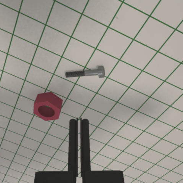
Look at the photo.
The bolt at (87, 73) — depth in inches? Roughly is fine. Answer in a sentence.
The camera depth at the bolt at (87, 73) is 6 inches.
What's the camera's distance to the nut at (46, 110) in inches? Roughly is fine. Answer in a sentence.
Seen from the camera, the nut at (46, 110) lies at a depth of 8 inches.
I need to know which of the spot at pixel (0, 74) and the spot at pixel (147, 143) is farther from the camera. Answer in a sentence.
Seen from the camera, of the spot at pixel (0, 74) and the spot at pixel (147, 143) the further one is the spot at pixel (147, 143).
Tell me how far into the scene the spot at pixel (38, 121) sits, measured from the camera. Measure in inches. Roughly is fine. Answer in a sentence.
The depth of the spot at pixel (38, 121) is 8 inches.
